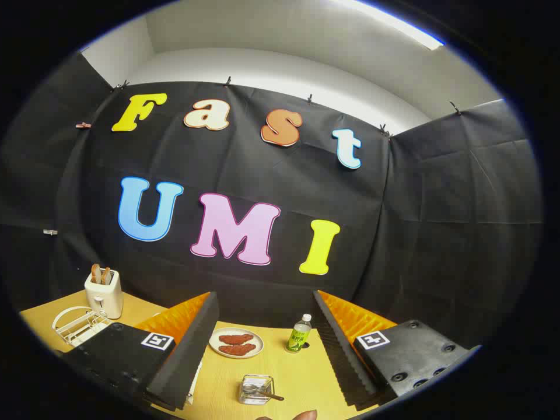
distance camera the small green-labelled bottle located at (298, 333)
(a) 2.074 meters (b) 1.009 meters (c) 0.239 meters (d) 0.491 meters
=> d
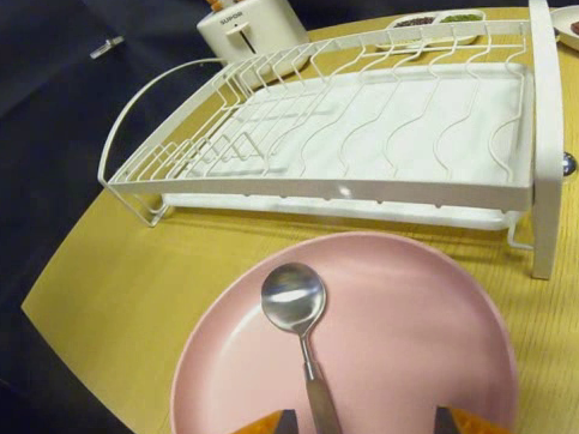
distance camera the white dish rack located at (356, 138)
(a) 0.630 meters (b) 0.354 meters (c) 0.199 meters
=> b
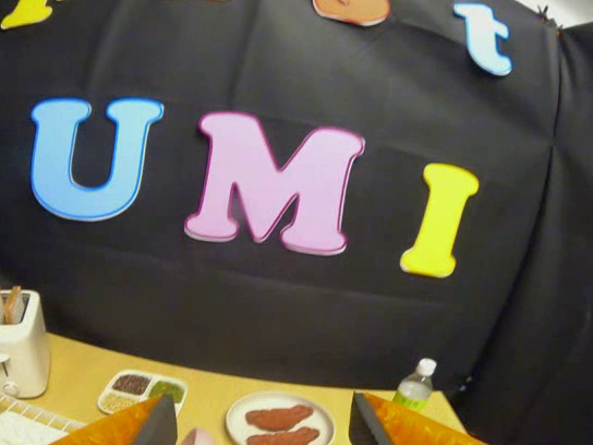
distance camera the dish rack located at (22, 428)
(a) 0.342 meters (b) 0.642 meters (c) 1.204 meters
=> a
